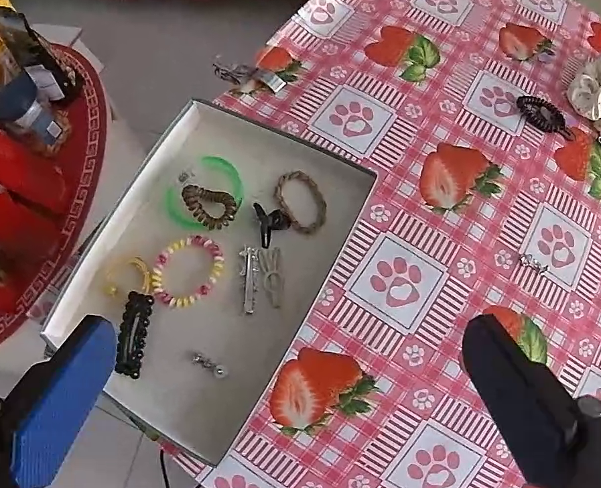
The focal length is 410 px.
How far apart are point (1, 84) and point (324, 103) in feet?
2.04

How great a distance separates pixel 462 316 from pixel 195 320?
24.1 cm

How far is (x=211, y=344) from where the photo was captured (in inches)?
14.00

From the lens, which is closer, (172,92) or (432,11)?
(432,11)

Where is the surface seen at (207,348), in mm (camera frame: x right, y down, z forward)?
(-82, 94, 354)

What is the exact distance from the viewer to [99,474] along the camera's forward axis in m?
0.83

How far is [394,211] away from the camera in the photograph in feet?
1.27

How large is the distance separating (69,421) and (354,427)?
293 mm

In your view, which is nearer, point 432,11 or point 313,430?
point 313,430

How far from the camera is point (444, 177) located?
0.39 metres

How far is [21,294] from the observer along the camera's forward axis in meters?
0.59

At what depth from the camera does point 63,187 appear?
623 mm

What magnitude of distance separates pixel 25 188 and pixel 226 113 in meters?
0.37

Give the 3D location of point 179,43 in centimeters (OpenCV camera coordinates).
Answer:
(-38.1, -62.1, 114.5)

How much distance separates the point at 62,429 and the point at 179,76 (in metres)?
1.20

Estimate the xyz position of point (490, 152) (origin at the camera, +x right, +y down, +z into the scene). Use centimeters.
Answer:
(20.3, -9.3, 39.7)

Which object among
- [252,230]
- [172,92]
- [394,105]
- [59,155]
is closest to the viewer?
[252,230]

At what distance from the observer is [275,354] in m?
0.35

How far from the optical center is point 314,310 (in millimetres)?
365

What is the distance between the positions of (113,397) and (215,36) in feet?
3.71

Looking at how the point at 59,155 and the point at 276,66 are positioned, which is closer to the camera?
the point at 276,66

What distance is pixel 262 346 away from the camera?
35.3 centimetres

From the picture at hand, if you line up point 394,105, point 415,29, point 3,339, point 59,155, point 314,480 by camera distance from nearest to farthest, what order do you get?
point 314,480
point 394,105
point 415,29
point 3,339
point 59,155
